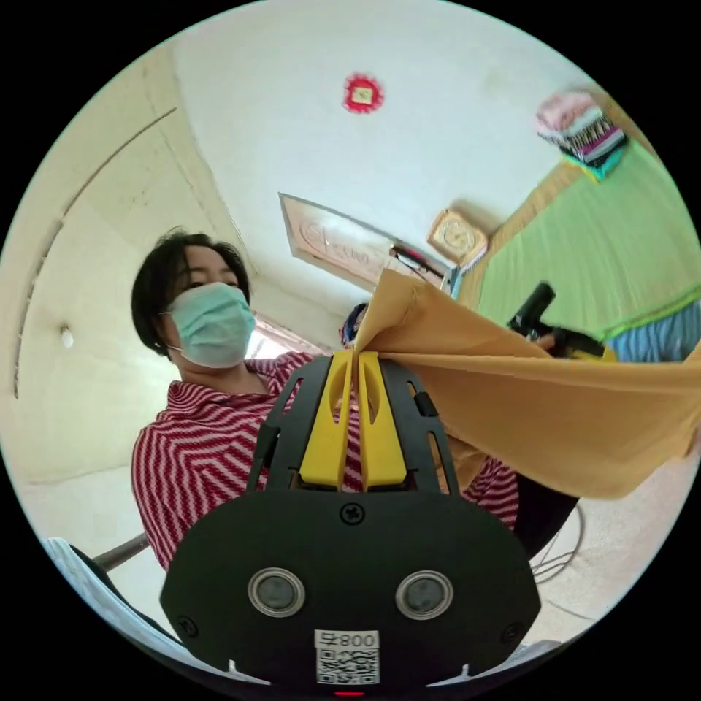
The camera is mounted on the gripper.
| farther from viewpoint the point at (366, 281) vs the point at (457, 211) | point at (366, 281) |
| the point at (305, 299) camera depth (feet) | 12.5 |
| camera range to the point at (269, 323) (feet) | 11.9 |
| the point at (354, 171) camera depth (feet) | 3.8 |
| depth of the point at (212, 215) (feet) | 6.6 |
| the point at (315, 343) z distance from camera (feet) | 12.0 |
